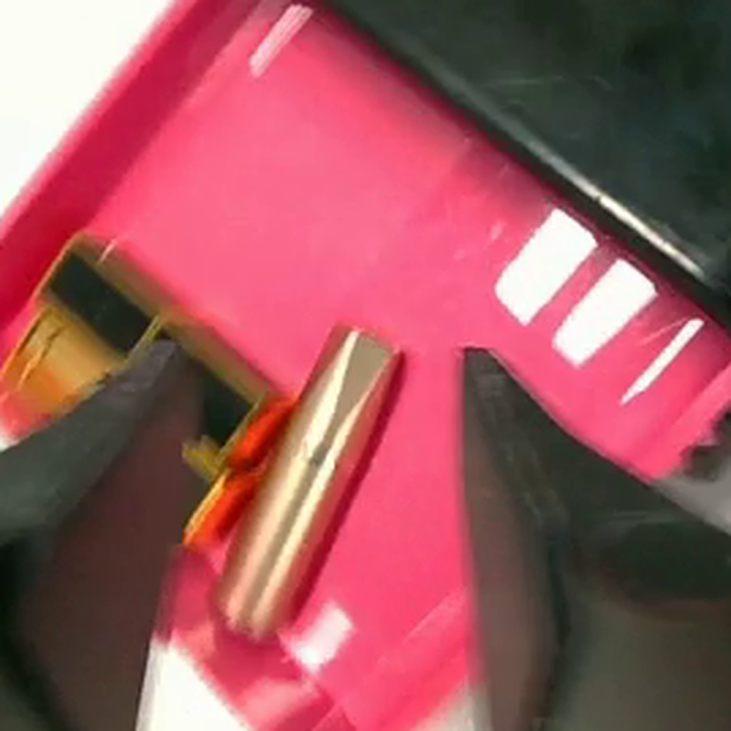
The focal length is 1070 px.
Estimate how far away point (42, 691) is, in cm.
8.3
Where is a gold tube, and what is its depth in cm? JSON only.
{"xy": [319, 455], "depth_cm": 26.7}
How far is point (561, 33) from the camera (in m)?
0.23
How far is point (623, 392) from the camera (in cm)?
24.9
